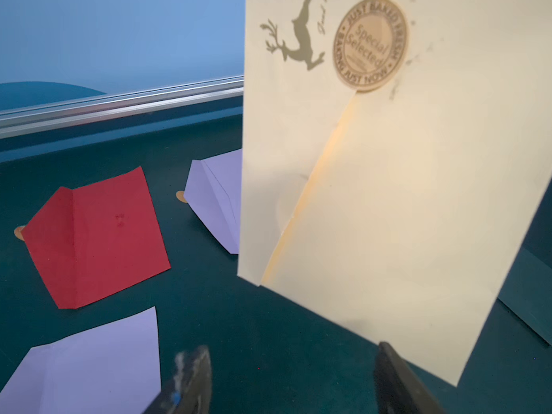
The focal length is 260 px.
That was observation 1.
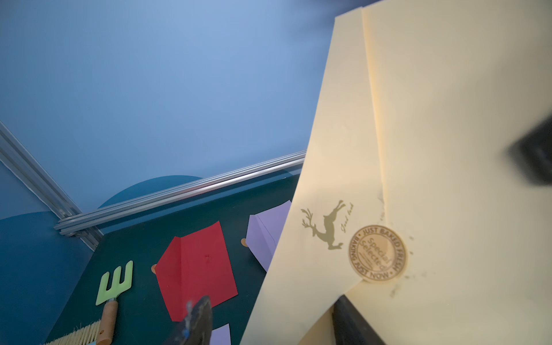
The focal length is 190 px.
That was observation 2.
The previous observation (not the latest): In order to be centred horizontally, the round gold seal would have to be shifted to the left.
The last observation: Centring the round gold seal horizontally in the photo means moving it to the left.
